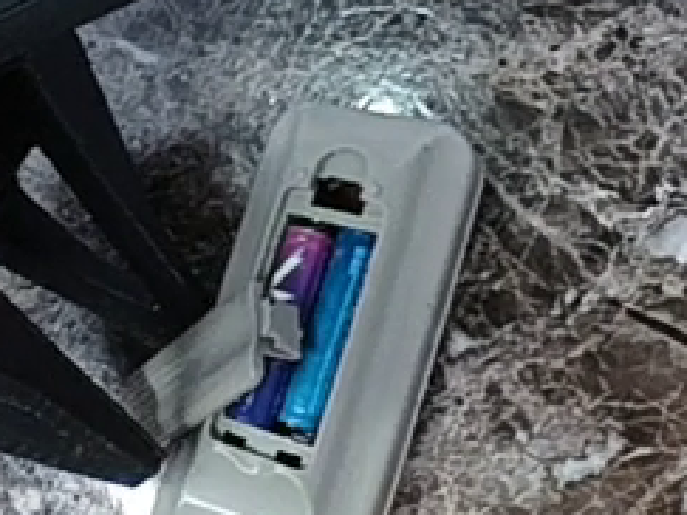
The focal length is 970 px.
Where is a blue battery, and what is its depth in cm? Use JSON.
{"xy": [306, 403], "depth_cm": 18.8}
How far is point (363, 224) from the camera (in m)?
0.200
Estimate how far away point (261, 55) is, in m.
0.247
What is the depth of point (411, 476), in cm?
19.6
